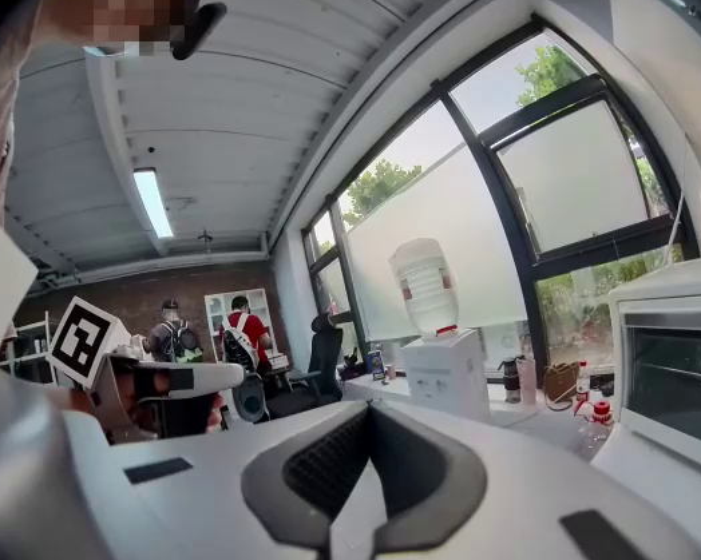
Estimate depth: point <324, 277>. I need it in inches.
114.6 in.
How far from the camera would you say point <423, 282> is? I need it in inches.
Around 34.3 in.
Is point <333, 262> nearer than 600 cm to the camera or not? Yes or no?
yes
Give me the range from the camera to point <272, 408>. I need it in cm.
Roughly 139.8 cm.
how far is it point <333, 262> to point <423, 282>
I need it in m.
The distance is about 1.885 m.
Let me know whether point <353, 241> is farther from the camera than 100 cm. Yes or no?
yes
